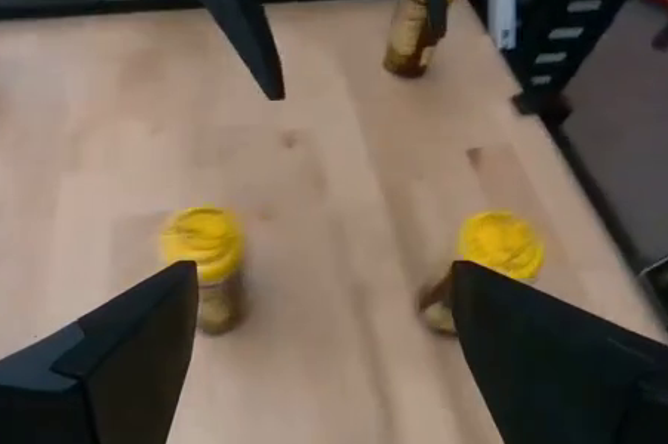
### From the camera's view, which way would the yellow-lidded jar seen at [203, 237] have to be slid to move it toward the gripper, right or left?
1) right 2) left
1

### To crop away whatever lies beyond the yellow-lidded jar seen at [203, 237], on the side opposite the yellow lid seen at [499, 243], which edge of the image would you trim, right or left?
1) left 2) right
1

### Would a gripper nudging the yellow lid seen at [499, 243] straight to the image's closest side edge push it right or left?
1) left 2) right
2

